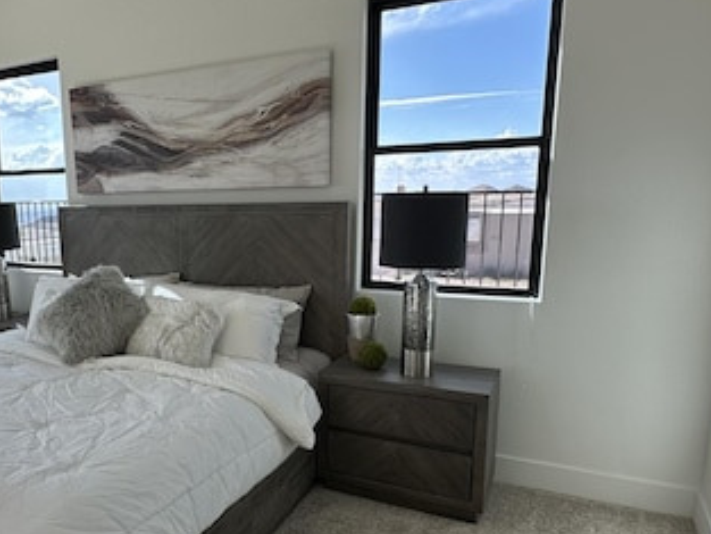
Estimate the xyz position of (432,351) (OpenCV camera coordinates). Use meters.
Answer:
(0.32, 0.41, 2.87)

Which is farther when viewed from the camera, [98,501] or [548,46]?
[548,46]

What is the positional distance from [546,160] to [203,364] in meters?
1.80

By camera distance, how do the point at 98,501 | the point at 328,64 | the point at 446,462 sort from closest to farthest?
the point at 98,501 < the point at 446,462 < the point at 328,64

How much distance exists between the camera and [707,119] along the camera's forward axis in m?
2.70

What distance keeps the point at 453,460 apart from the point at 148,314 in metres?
1.52

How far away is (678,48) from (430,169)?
3.37ft

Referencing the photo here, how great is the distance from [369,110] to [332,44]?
0.38 meters

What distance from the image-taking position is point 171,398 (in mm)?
2110

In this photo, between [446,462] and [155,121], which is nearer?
[446,462]

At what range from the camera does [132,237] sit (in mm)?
3475

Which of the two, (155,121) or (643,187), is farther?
(155,121)

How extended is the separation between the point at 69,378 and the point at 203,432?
2.71ft

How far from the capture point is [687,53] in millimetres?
2697

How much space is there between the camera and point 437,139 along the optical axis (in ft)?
10.0

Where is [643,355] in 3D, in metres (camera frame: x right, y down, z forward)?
(1.19, 0.40, 2.84)

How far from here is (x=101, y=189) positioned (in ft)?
11.8

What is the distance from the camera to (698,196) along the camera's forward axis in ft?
8.98

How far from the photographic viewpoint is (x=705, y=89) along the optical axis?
8.83 ft

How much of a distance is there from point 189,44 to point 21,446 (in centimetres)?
251

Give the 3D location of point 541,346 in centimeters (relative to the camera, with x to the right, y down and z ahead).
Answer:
(81, 39, 295)

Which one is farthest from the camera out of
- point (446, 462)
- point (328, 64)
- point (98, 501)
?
point (328, 64)

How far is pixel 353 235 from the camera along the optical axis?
3.14 meters
